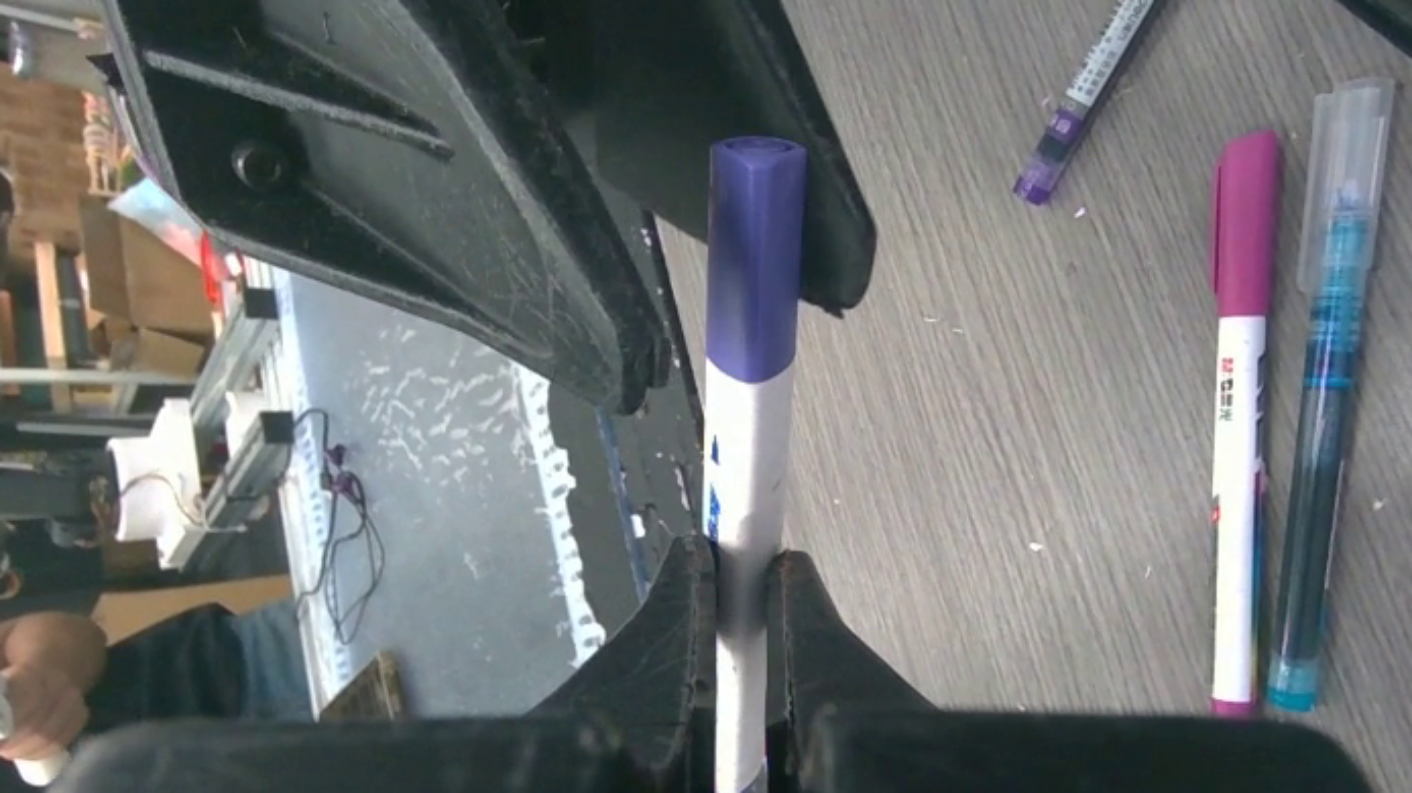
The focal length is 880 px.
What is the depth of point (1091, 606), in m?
0.245
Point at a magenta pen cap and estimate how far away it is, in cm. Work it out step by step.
Location: (1248, 175)
Opposite edges: (1243, 316), (1249, 136)
Apparent span = sqrt((1249 - 1243)**2 + (316 - 136)**2) = 180 px
True span ~ 4.1 cm
Distance = focal length * true span / apparent span = 880 * 4.1 / 180 = 20.0 cm
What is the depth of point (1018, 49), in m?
0.252
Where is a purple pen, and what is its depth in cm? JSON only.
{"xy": [1140, 15], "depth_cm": 21.9}
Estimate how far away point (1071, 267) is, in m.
0.244
